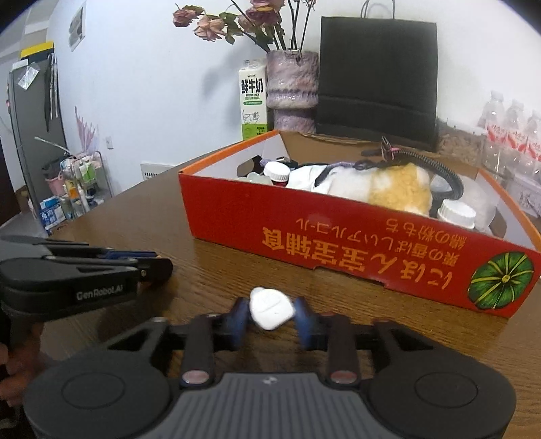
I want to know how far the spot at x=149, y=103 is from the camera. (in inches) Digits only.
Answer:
35.5
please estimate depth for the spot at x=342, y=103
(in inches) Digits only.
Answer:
17.8
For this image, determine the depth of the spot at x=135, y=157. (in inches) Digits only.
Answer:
45.6
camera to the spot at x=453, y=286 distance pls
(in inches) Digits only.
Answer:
5.9
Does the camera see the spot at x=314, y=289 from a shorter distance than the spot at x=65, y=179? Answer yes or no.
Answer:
yes
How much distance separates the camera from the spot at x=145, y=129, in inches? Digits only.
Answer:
39.5
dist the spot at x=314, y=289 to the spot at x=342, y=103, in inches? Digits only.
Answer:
17.2
